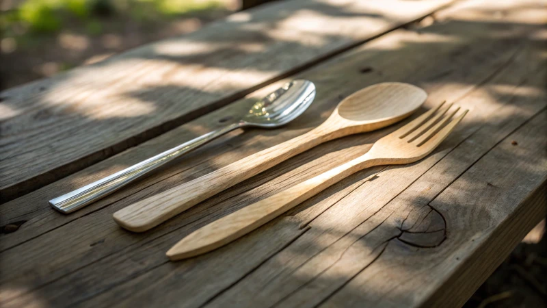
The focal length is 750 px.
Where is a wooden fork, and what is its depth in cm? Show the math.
Position in the image: (288, 199)
Opposite edges: (169, 257), (466, 111)
Span in the image = √((466 − 169)² + (257 − 111)²) = 331 px
Physical span ≈ 16.2 cm
Depth = focal length × physical span ÷ span in the image = 750 × 16.2 ÷ 331 = 36.7 cm
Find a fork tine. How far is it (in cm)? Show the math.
Position in the image: (444, 132)
Opposite edges: (427, 146), (468, 110)
Span in the image = √((468 − 427)² + (146 − 110)²) = 55 px
Physical span ≈ 3.0 cm
Depth = focal length × physical span ÷ span in the image = 750 × 3.0 ÷ 55 = 40.9 cm
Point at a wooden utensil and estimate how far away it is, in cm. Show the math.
Position in the image: (335, 126)
Opposite edges: (122, 224), (422, 90)
Span in the image = √((422 − 122)² + (224 − 90)²) = 329 px
Physical span ≈ 17.4 cm
Depth = focal length × physical span ÷ span in the image = 750 × 17.4 ÷ 329 = 39.7 cm
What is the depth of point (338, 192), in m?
0.37
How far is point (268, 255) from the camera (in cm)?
33.2
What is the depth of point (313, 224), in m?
0.35
